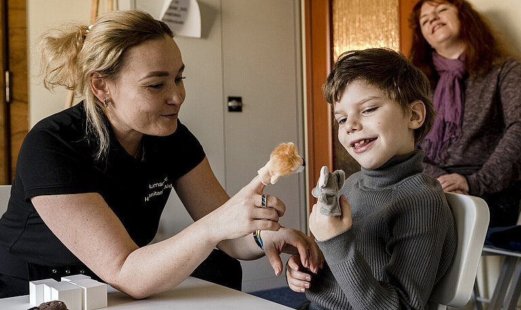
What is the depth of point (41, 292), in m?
0.892
